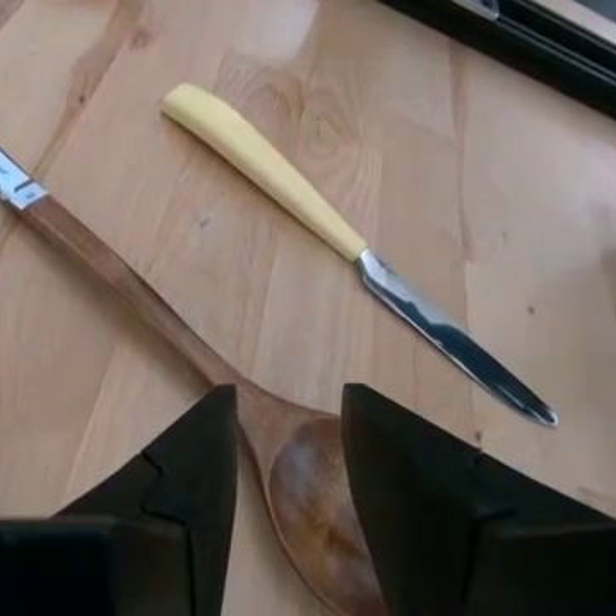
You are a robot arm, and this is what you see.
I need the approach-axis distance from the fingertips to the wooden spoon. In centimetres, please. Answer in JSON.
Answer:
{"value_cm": 5.4}
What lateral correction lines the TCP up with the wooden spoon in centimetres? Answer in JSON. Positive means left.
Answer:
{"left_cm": -0.8}
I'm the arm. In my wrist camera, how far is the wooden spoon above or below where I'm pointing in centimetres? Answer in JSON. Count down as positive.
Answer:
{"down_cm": 4.1}
